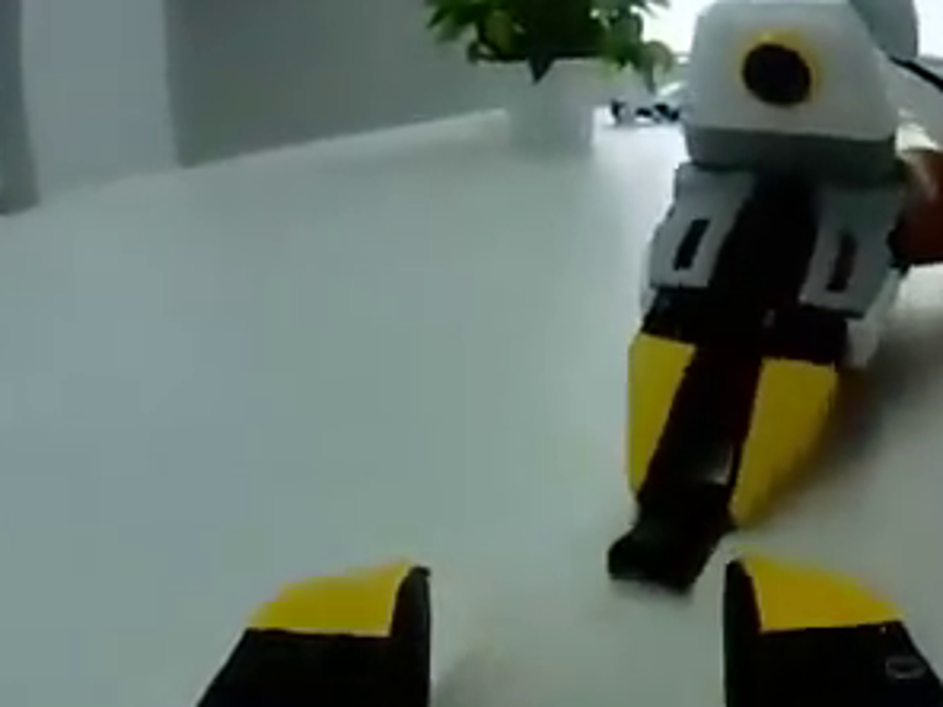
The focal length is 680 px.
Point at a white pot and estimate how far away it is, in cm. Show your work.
Location: (549, 109)
Opposite edges: (508, 108), (600, 108)
Size in pixels = 600 - 508 = 92 px
Physical size ≈ 13.5 cm
Depth = focal length · physical size / size in pixels = 680 · 13.5 / 92 = 99.8 cm
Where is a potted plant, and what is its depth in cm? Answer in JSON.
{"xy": [549, 11], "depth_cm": 88.4}
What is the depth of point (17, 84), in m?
1.922
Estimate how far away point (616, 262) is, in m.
0.405
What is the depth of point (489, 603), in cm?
14.4
